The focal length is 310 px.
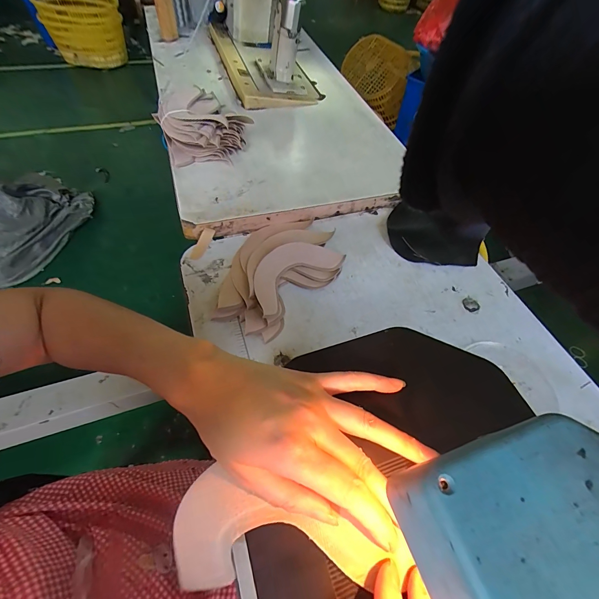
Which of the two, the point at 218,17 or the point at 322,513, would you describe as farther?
the point at 218,17

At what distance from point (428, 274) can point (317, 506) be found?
17.95 inches

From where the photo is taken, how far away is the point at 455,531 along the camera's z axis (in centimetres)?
10.3

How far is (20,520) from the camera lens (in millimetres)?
369

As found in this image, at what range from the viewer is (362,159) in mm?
714

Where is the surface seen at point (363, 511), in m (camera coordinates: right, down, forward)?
(0.036, 0.121, 0.179)

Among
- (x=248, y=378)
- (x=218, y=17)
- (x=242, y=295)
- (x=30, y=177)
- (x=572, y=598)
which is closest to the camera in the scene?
(x=572, y=598)

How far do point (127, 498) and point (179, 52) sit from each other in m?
1.184

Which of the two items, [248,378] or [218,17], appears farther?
[218,17]

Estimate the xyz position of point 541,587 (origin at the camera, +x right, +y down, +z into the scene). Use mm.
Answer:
(74, 88, 96)

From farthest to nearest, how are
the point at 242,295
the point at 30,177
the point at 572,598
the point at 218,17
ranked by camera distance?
the point at 30,177, the point at 218,17, the point at 242,295, the point at 572,598

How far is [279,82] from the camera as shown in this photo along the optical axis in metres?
0.844

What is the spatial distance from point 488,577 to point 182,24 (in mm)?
1429

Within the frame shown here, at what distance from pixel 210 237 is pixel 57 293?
309 mm

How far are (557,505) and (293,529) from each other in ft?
0.482

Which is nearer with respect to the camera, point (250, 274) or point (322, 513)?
point (322, 513)

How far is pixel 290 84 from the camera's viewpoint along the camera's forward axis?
2.797 feet

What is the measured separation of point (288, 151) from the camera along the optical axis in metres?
0.712

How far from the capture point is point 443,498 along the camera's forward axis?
0.107 metres

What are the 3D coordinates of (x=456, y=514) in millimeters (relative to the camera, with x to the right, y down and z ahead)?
(52, 72, 105)

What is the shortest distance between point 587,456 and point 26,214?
6.080 ft

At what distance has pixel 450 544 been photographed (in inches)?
4.05

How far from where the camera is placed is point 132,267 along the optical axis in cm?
148.7
